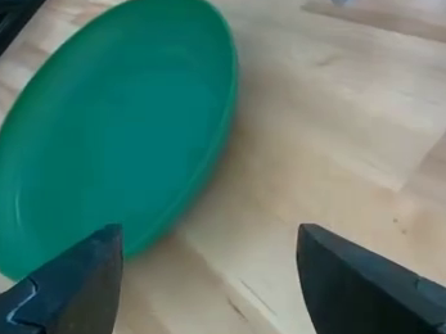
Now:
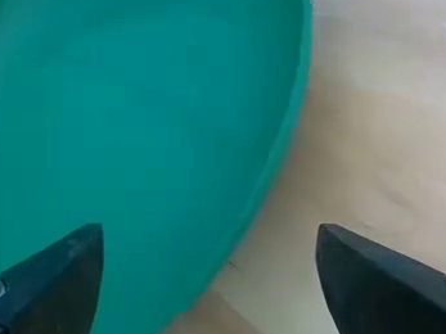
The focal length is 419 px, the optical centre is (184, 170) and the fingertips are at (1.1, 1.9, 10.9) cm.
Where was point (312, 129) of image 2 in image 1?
[237, 145]
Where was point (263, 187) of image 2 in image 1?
[200, 172]
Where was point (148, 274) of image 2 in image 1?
[147, 224]
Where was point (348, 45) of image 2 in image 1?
[262, 100]
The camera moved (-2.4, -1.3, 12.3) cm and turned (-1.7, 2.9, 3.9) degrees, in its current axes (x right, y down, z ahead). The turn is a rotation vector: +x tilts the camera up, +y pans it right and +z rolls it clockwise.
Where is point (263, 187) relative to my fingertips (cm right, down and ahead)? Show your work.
In image 1: (200, 172)
Lens distortion: small
With the camera's turn undone = (200, 172) rotated by (1.7, -2.9, -3.9) degrees = (178, 159)
Shift in x = 178 − 263 = -85 px
Pixels from centre = 178 − 184 = -6 px
Depth = (focal length × move right − pixels from centre × move ahead) ÷ shift = (419 × (-2.4) − (-6) × 12.3) ÷ (-85) = (-1005.6 − (-73.8)) ÷ (-85) = -931.8 ÷ (-85) = 11.0 cm
Right of the camera = (x − centre x) × depth ÷ focal length = (263 − 184) × 11.0 ÷ 419 = 2.1 cm
Down from the camera = (y − centre y) × depth ÷ focal length = (187 − 170) × 11.0 ÷ 419 = 0.4 cm
Offset = (right, down, depth) − fingertips = (2.1, 0.4, 11.0) − (1.1, 1.9, 10.9) = (1.0, -1.5, 0.1) cm
If I closed now, would that point be between the fingertips? maybe
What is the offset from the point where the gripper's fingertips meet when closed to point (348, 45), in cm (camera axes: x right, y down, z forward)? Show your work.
In image 1: (262, 100)
Lens distortion: small
With the camera's turn undone = (262, 100) rotated by (1.7, -2.9, -3.9) degrees = (235, 83)
Shift in x = 235 − 348 = -113 px
Pixels from centre = 235 − 184 = 51 px
Depth = (focal length × move right − pixels from centre × move ahead) ÷ shift = (419 × (-2.4) − 51 × 12.3) ÷ (-113) = (-1005.6 − 627.3) ÷ (-113) = -1632.9 ÷ (-113) = 14.5 cm
Right of the camera = (x − centre x) × depth ÷ focal length = (348 − 184) × 14.5 ÷ 419 = 5.7 cm
Down from the camera = (y − centre y) × depth ÷ focal length = (45 − 170) × 14.5 ÷ 419 = -4.3 cm
Offset = (right, down, depth) − fingertips = (5.7, -4.3, 14.5) − (1.1, 1.9, 10.9) = (4.6, -6.2, 3.6) cm
If I closed now, would that point be between the fingertips? no
